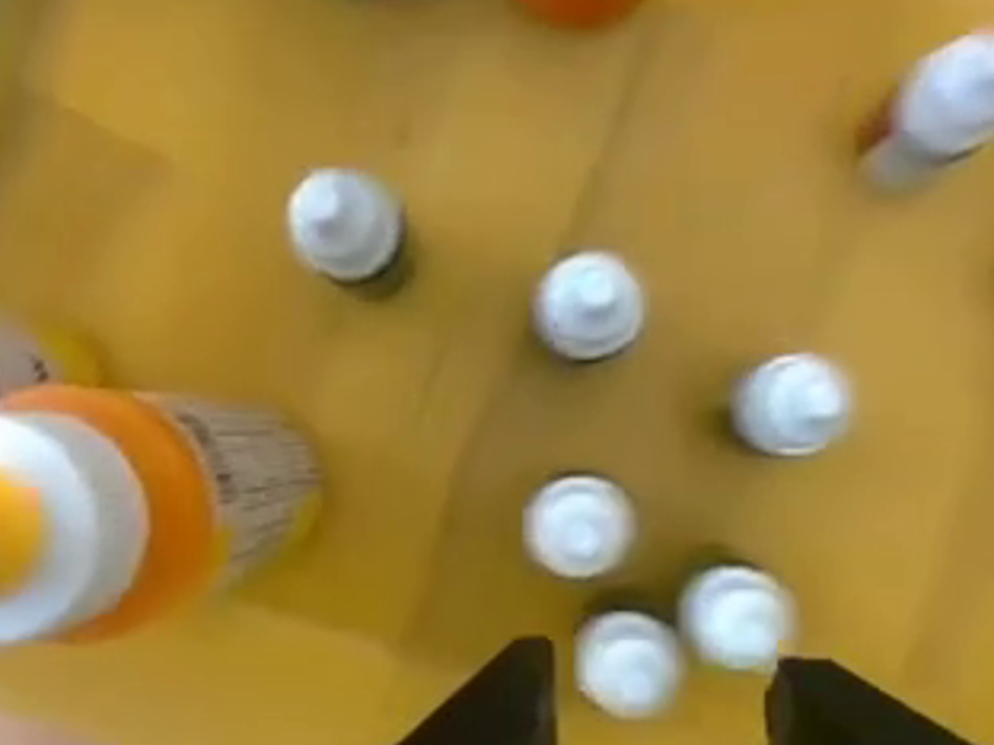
(1) Range to the white cap at 584,307?
Solution: Maybe 16.4 cm.
(2) Guess how far the bottle at 87,504 is from the lens.
Solution: About 11.6 cm.
(3) I'd like to know the width of the white cap at 584,307.
Solution: Maybe 1.7 cm.
(4) What's the camera's distance to the printed label at 250,453?
Solution: Roughly 16.5 cm from the viewpoint.
